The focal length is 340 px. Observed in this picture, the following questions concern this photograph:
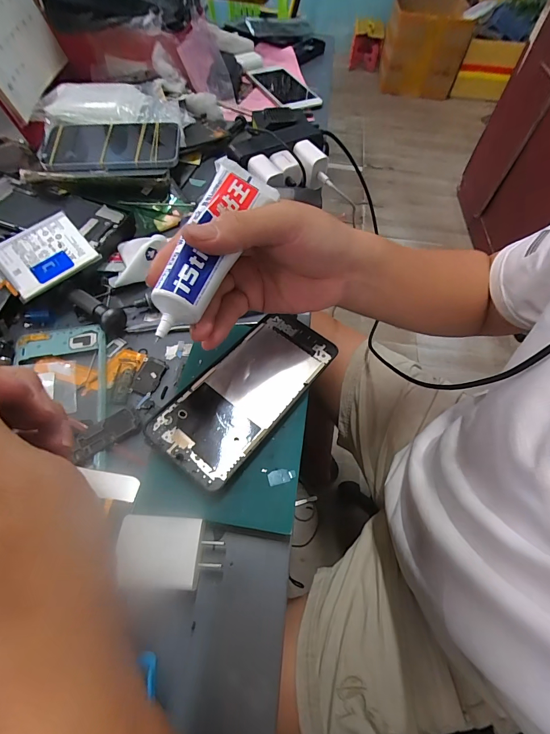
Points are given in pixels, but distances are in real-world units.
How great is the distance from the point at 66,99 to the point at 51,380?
410 millimetres

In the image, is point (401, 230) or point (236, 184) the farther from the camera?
point (401, 230)

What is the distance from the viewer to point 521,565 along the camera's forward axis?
0.714ft

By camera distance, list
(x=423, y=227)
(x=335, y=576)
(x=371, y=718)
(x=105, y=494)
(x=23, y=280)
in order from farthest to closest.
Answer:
(x=423, y=227)
(x=335, y=576)
(x=371, y=718)
(x=23, y=280)
(x=105, y=494)

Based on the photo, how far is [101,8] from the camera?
1.579 feet

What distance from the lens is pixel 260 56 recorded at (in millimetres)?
647

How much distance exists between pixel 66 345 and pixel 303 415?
221mm

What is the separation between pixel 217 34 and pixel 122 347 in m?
0.641

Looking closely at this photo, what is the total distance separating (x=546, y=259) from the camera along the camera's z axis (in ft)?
0.942

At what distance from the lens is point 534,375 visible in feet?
0.833

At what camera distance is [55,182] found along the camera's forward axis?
0.366 m

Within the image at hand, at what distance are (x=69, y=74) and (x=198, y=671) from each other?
31.91 inches

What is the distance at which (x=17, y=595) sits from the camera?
0.114 m

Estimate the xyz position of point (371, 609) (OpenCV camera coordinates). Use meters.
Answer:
(0.121, 0.304, 0.424)

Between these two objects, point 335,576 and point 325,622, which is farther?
point 335,576

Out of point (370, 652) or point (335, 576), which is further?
point (335, 576)

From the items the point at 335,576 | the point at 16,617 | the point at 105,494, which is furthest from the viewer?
the point at 335,576

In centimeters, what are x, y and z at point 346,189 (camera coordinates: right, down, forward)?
(34.1, -85.0, 161.6)

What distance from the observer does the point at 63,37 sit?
504mm

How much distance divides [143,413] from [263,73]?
0.691m

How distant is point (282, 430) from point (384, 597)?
0.326 m

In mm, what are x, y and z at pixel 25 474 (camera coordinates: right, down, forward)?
(-89, 38, 121)

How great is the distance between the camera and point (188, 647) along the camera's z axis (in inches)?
8.06
